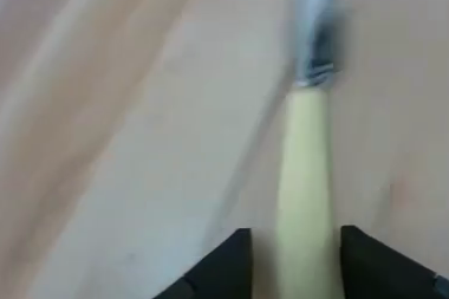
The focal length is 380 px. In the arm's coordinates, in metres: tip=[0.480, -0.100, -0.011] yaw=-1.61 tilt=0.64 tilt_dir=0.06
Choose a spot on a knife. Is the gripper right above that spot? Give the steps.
Knife: pixel (307, 188)
Spot straight below the gripper: (296, 246)
Offset right in the picture ≈ 0.003 m
Offset up in the picture ≈ 0.013 m
Picture right, in the arm's axes = (cos(yaw), sin(yaw)) = (cos(-1.61), sin(-1.61)) = (-0.039, -0.999)
Picture up, in the arm's axes = (-sin(yaw), cos(yaw)) = (0.999, -0.039)
Move = offset right × picture right + offset up × picture up = 0.003 × (-0.039, -0.999) + 0.013 × (0.999, -0.039) = (0.013, -0.004) m
Goal = tip + move = (0.480, -0.100) + (0.013, -0.004) = (0.493, -0.104) m
Length of the move = √(0.013² + (-0.004)²) = 0.014 m
Lined up (within 0.02 m)? 0.014 < 0.02, so yes
